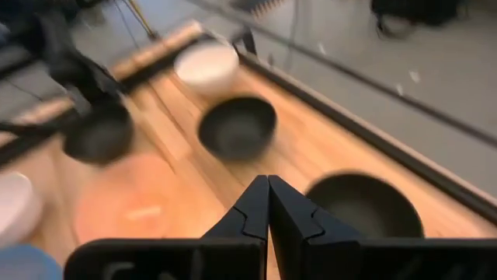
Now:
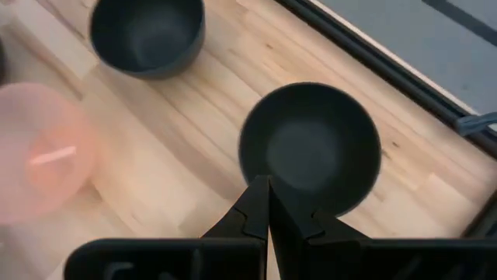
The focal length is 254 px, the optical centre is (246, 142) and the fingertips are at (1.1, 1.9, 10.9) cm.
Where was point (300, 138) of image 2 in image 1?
[347, 218]
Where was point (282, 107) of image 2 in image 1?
[332, 189]
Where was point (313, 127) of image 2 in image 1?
[359, 209]
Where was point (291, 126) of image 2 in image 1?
[341, 206]
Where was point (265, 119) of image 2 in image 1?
[318, 197]
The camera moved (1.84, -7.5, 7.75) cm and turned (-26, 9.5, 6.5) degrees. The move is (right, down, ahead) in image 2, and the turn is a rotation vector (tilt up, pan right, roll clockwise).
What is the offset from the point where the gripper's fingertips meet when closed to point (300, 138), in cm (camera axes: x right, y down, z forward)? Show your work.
Match in image 1: (347, 218)
Lens distortion: small
Without the rotation = (347, 218) rotated by (26, -9.5, -6.5) degrees = (300, 91)
Parallax in y = 91 − 138 = -47 px
Pixels from centre = 91 − 142 = -51 px
Depth = (focal length × move down − pixels from centre × move ahead) / parallax = (254 × (-7.5) − (-51) × 7.75) / (-47) = (-1905 − (-395.25)) / (-47) = -1509.75 / (-47) = 32.1 cm
Right of the camera = (x − centre x) × depth / focal length = (300 − 246) × 32.1 / 254 = 6.8 cm
Down from the camera = (y − centre y) × depth / focal length = (138 − 142) × 32.1 / 254 = -0.5 cm
Offset = (right, down, depth) − fingertips = (6.8, -0.5, 32.1) − (1.1, 1.9, 10.9) = (5.7, -2.4, 21.2) cm
Would the fingertips close on that exact spot? no
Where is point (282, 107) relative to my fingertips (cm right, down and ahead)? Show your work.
Match in image 1: (332, 189)
Lens distortion: small
Without the rotation = (332, 189) rotated by (26, -9.5, -6.5) degrees = (286, 64)
Parallax in y = 64 − 107 = -43 px
Pixels from centre = 64 − 142 = -78 px
Depth = (focal length × move down − pixels from centre × move ahead) / parallax = (254 × (-7.5) − (-78) × 7.75) / (-43) = (-1905 − (-604.5)) / (-43) = -1300.5 / (-43) = 30.2 cm
Right of the camera = (x − centre x) × depth / focal length = (282 − 246) × 30.2 / 254 = 4.3 cm
Down from the camera = (y − centre y) × depth / focal length = (107 − 142) × 30.2 / 254 = -4.2 cm
Offset = (right, down, depth) − fingertips = (4.3, -4.2, 30.2) − (1.1, 1.9, 10.9) = (3.2, -6.1, 19.3) cm
Would the fingertips close on that exact spot? no
